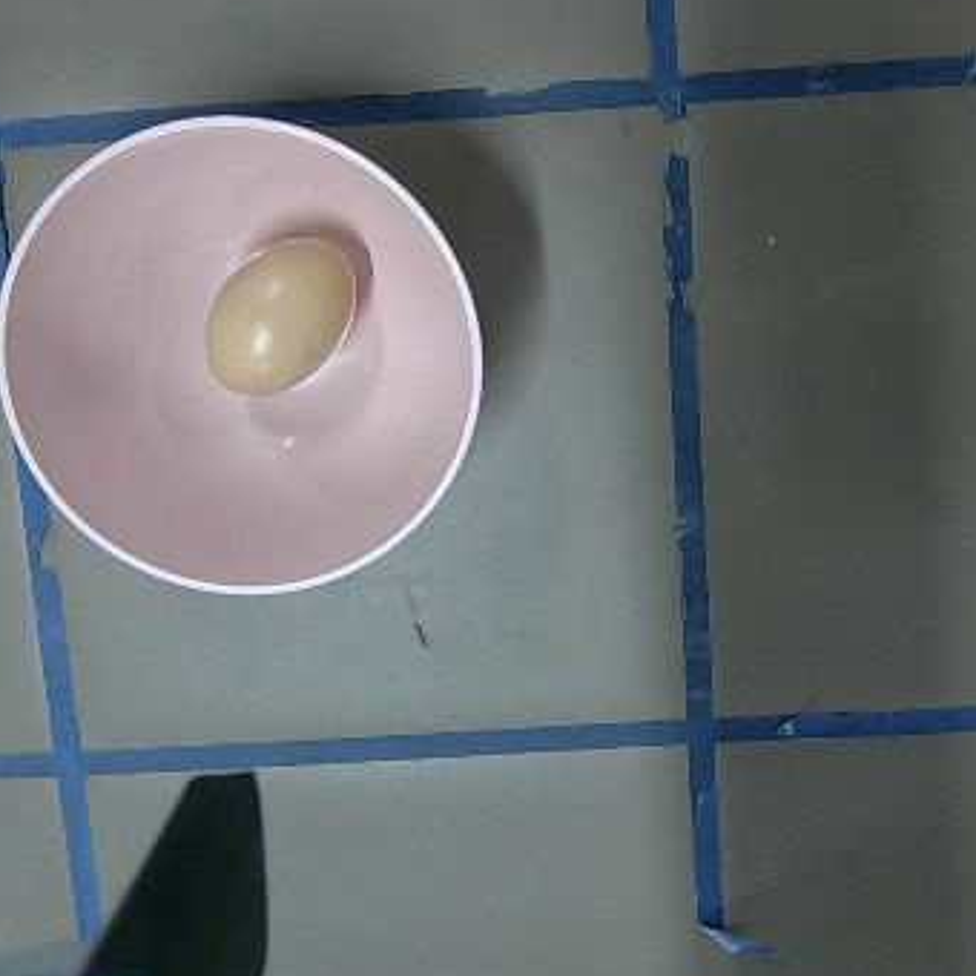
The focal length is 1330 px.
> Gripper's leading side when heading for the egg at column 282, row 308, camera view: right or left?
left
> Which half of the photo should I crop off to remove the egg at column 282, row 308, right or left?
left
